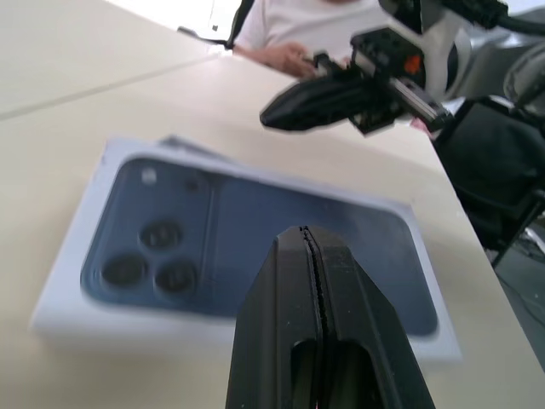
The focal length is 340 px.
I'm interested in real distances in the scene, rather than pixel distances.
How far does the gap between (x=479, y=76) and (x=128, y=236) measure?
0.27 meters

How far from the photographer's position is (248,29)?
36.42 inches

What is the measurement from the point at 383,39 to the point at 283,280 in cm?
18.9

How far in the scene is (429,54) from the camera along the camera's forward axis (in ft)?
0.68

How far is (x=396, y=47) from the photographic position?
19.7cm

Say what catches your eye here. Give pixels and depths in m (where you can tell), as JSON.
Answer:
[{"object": "lid", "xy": [255, 222]}, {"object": "white shirt", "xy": [298, 21], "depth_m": 0.860}, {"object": "dark chair", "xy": [502, 170]}]

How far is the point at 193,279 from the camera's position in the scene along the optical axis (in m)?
0.14

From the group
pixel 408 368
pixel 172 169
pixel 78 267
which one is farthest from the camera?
pixel 172 169

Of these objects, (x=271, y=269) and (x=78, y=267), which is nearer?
(x=271, y=269)

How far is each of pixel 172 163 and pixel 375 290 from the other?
13.6 centimetres

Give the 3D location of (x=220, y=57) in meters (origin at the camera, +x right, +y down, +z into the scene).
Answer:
(-0.098, -0.277, 0.611)

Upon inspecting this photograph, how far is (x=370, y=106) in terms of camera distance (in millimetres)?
213

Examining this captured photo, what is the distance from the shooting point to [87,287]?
0.12m

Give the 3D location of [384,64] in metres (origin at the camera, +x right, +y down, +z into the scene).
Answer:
(0.064, -0.083, 0.191)

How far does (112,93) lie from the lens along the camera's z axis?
327 millimetres

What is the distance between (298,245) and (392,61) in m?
0.16

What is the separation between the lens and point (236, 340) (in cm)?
6.7
